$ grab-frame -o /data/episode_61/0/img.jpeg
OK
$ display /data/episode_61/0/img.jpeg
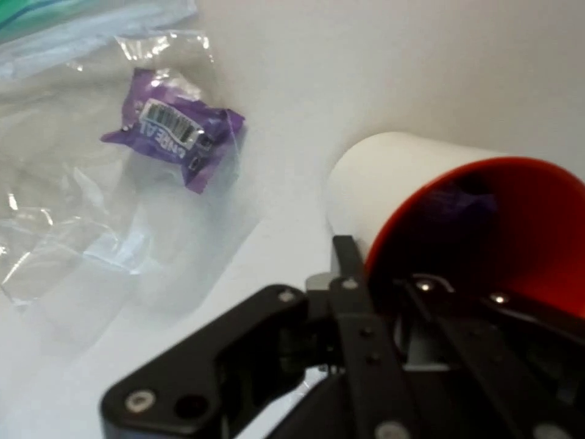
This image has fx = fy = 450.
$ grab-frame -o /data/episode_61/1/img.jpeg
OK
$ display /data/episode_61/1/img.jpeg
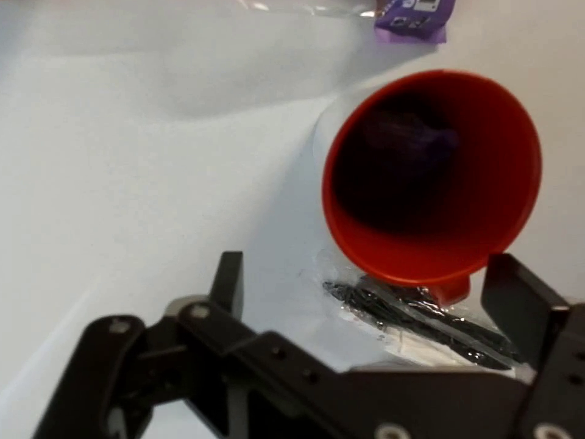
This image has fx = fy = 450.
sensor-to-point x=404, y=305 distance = 30.4 cm
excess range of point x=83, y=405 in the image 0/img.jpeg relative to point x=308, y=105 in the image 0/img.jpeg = 5.7 cm
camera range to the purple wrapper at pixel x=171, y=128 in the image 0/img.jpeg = 23.0 cm
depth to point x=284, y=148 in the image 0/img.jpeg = 24.8 cm
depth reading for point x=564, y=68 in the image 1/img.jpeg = 27.3 cm
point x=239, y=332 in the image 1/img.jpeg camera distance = 10.5 cm
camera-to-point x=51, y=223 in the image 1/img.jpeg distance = 27.7 cm
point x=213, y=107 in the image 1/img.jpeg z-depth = 26.6 cm
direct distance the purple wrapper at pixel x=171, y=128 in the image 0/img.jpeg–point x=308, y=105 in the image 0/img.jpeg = 7.4 cm
